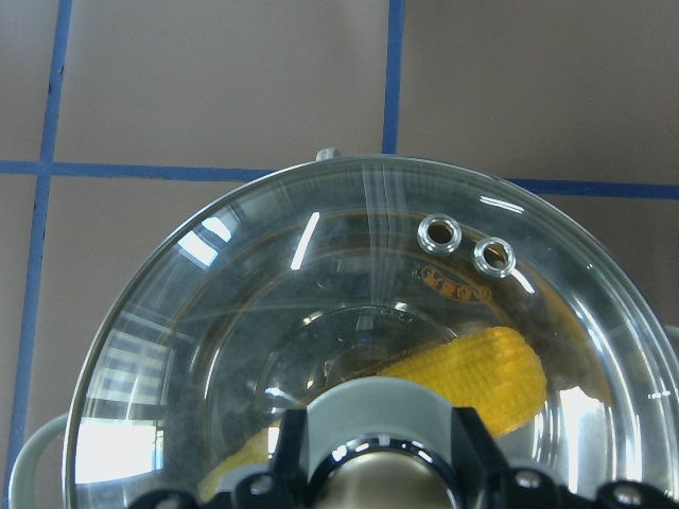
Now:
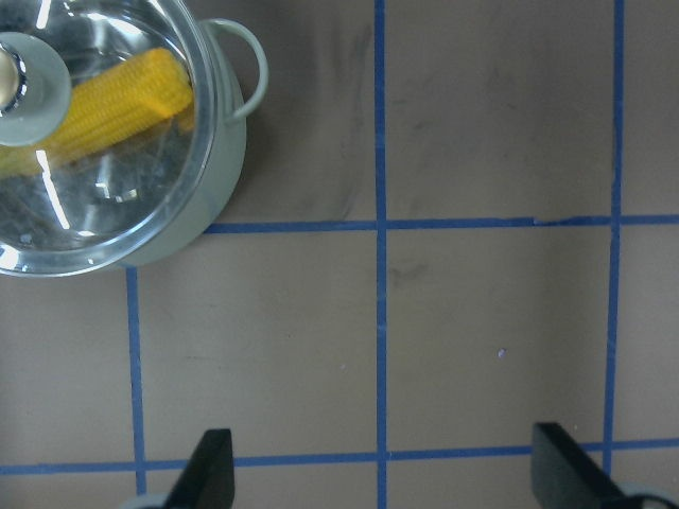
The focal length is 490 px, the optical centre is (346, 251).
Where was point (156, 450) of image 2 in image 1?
out of view
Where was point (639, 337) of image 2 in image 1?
out of view
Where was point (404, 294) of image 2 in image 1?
out of view
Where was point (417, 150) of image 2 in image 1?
out of view
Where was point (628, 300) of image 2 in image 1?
out of view
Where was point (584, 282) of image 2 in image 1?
out of view
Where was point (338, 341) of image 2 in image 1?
out of view
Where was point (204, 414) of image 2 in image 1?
out of view
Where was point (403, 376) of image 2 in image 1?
out of view
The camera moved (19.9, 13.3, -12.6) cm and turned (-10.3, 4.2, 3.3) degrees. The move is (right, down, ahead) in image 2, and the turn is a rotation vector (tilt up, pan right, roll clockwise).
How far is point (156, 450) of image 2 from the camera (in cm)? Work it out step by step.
In image 1: out of view, so can't triangulate
Depth by eye ~ 48.1 cm
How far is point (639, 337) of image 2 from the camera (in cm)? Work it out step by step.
In image 1: out of view, so can't triangulate
Depth by eye ~ 49.5 cm
